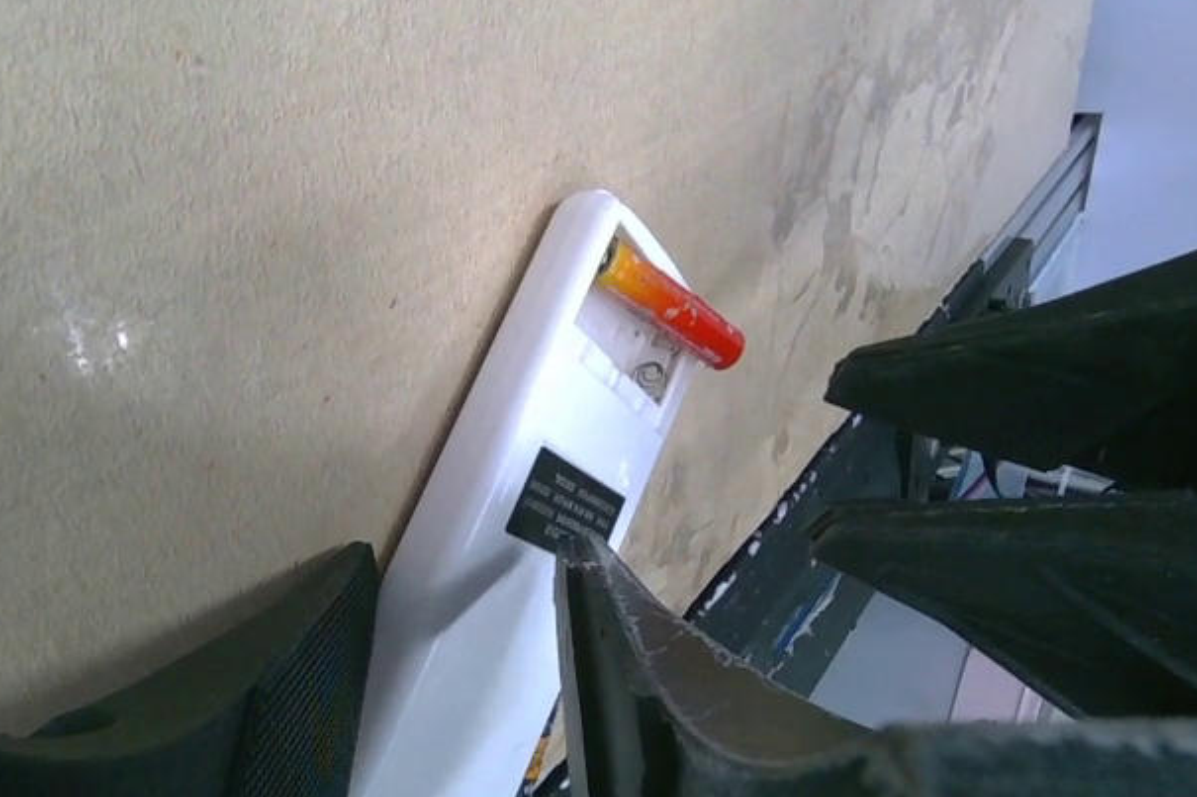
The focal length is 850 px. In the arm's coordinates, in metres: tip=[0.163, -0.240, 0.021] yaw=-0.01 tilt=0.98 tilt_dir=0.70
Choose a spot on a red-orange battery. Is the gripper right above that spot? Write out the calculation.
Red-orange battery: pixel (628, 273)
Going straight down, the gripper lands at: (469, 547)
Error right in the picture ≈ 0.042 m
Error up in the picture ≈ 0.045 m
Picture right, in the arm's axes = (cos(yaw), sin(yaw)) = (cos(-0.01), sin(-0.01)) = (1.000, -0.010)
Picture up, in the arm's axes = (-sin(yaw), cos(yaw)) = (0.010, 1.000)
Move = error right · picture right + error up · picture up = 0.042 · (1.000, -0.010) + 0.045 · (0.010, 1.000) = (0.042, 0.045) m
New position = tip + move = (0.163, -0.240) + (0.042, 0.045) = (0.205, -0.195) m
Distance to move = √(0.042² + 0.045²) = 0.062 m
Lined up (within 0.02 m)? 0.062 ≥ 0.02, so no
